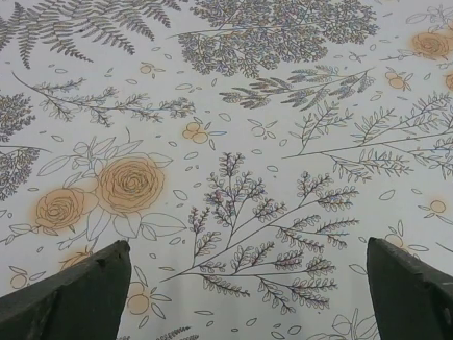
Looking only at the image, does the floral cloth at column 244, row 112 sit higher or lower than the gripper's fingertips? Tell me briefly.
The floral cloth at column 244, row 112 is higher in the image.
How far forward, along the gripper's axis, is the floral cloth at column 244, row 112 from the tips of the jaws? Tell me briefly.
Around 5.3 in to go.
